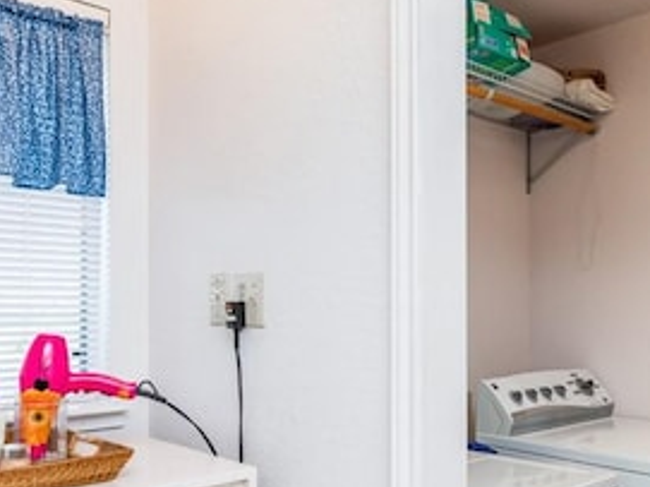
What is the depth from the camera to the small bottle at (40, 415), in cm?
141.5
